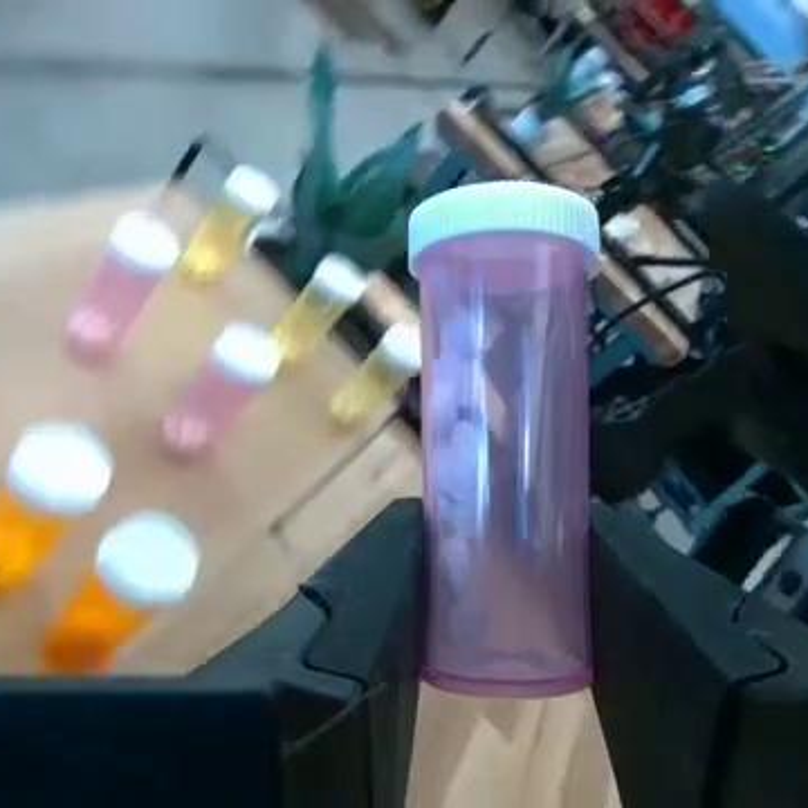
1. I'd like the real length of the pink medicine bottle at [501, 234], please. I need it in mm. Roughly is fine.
roughly 70 mm
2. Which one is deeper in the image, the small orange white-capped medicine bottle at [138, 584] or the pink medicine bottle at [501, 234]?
the small orange white-capped medicine bottle
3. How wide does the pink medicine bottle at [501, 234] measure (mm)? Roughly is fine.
roughly 23 mm
